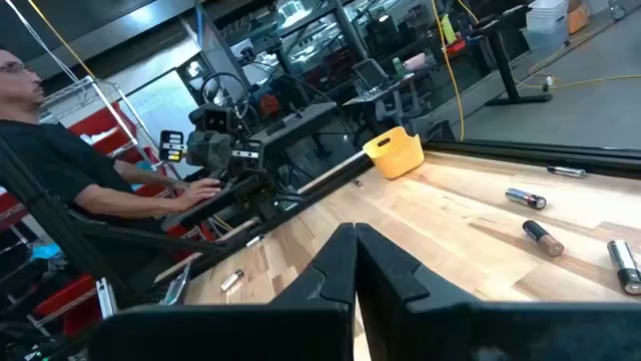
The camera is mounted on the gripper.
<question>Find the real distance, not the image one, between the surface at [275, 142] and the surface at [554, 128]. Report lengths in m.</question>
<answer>2.253 m</answer>
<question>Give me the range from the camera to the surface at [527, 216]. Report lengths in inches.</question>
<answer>14.7 in</answer>
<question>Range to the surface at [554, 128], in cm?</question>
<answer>241.2 cm</answer>
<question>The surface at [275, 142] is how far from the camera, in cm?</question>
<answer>118.8 cm</answer>
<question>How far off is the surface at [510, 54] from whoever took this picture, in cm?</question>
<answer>456.4 cm</answer>
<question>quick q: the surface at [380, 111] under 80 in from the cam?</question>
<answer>no</answer>
